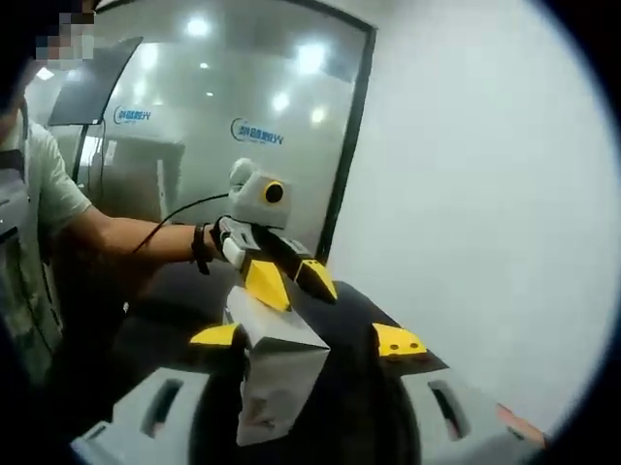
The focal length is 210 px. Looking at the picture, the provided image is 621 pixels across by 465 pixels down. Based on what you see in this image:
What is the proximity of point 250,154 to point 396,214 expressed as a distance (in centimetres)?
64.4

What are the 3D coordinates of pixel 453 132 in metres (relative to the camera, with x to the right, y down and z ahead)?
(0.423, -0.291, 0.437)

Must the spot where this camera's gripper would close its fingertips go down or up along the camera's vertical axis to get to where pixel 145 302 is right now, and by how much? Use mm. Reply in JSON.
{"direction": "down", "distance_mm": 99}

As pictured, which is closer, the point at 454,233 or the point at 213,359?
the point at 213,359

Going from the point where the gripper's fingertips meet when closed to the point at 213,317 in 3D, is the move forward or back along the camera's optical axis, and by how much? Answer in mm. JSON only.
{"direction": "forward", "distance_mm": 249}

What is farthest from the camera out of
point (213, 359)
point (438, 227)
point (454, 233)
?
point (438, 227)

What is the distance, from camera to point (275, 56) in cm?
73.0

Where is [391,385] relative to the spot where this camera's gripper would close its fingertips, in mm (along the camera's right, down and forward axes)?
(18, -1, -75)

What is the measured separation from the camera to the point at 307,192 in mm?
960

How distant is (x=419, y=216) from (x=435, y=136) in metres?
0.268

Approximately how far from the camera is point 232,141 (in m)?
0.789

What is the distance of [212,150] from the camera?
0.772 m

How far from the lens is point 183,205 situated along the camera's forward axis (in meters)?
0.786

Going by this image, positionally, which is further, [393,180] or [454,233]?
[393,180]

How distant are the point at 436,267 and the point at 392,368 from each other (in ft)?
1.663

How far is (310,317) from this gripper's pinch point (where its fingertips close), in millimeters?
392

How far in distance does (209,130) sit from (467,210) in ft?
3.213

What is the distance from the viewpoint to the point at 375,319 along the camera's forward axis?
54.0 cm

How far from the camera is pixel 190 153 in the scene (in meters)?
0.741

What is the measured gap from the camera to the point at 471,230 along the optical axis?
0.382 meters

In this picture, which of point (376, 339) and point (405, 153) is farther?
point (405, 153)

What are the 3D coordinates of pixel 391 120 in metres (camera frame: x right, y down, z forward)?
(0.339, -0.456, 0.704)

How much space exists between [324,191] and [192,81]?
861mm

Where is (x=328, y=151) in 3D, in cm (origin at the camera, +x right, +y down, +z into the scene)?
(9.5, -39.0, 94.5)

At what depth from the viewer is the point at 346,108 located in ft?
3.019

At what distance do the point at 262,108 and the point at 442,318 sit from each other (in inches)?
40.51

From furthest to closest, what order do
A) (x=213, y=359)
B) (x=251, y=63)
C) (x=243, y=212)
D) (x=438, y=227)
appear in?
(x=251, y=63)
(x=438, y=227)
(x=243, y=212)
(x=213, y=359)
